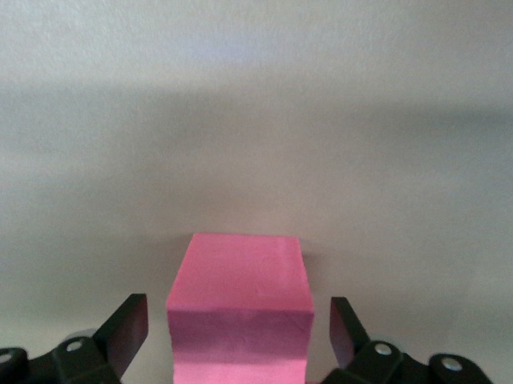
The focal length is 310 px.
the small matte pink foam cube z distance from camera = 4.9 inches
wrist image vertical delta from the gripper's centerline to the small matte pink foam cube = 0.9 inches up
